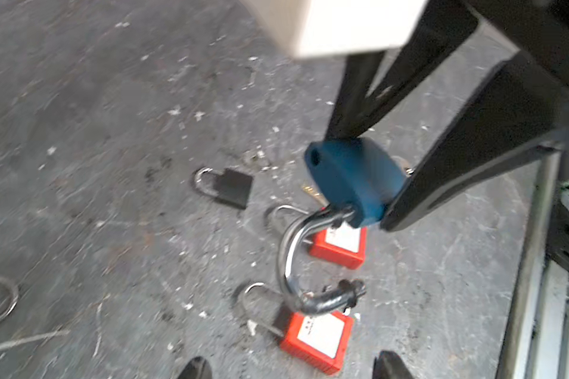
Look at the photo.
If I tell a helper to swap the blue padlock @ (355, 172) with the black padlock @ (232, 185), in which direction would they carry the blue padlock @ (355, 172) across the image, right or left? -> Left.
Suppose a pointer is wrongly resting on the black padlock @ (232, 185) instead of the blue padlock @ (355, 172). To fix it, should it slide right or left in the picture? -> Right.
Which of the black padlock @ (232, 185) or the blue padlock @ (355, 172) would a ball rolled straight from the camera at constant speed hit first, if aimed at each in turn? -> The blue padlock.
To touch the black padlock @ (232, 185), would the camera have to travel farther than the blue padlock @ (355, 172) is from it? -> Yes.
